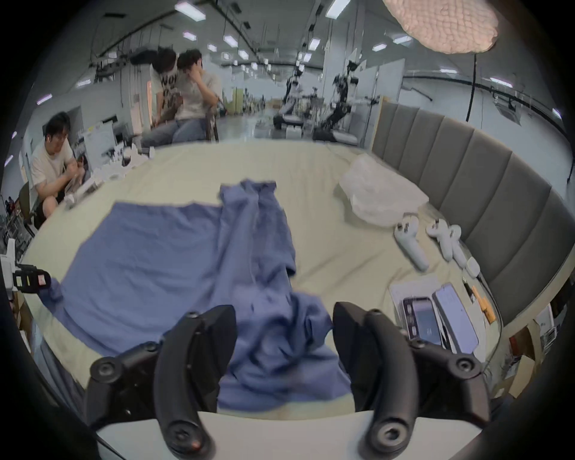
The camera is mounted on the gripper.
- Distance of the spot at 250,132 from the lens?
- 333.8cm.
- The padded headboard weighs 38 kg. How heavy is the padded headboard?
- The padded headboard weighs 38 kg.
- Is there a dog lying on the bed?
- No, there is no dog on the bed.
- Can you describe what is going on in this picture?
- Two dark robot arms reach over a bed with a crumpled piece of fabric on it, while people sit in the background of a large, brightly lit indoor space.
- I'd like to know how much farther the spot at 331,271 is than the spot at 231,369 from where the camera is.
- 12.6cm.
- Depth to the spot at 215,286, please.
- 23.6cm.
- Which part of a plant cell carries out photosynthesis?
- The chloroplast
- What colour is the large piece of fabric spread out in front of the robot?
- Bluish purple
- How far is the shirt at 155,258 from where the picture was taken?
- 25.4cm.
